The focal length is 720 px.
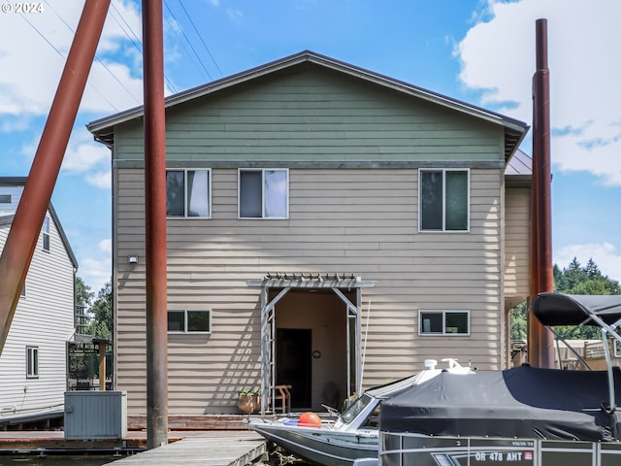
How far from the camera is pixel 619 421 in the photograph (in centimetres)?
543

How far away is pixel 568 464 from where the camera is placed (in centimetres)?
541

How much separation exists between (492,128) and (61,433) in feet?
35.1

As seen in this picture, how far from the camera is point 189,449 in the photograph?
10461 millimetres

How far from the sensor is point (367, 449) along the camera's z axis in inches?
398

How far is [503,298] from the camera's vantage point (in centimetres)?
1490

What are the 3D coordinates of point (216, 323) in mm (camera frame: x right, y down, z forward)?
(-1952, 1891, 14938)

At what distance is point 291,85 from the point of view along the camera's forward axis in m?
15.4

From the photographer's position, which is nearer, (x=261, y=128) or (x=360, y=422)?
(x=360, y=422)

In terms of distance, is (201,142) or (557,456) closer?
(557,456)

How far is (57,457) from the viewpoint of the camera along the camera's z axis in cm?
1273

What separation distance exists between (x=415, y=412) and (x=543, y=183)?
31.5ft

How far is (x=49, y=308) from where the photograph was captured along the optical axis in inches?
1019

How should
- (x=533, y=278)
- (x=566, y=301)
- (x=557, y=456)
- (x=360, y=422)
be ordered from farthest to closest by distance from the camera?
(x=533, y=278)
(x=360, y=422)
(x=566, y=301)
(x=557, y=456)

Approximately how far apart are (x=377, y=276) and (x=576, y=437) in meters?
9.65

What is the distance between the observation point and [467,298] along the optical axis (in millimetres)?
14938

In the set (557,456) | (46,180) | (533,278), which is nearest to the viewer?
(557,456)

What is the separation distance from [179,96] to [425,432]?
10912 mm

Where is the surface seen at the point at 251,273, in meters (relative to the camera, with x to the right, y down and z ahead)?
(-1.23, 0.84, 15.03)

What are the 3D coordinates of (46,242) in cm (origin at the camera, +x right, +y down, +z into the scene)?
(-932, 32, 2527)

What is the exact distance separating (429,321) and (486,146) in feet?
12.7

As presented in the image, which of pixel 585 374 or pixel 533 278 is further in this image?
pixel 533 278

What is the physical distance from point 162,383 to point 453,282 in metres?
6.70
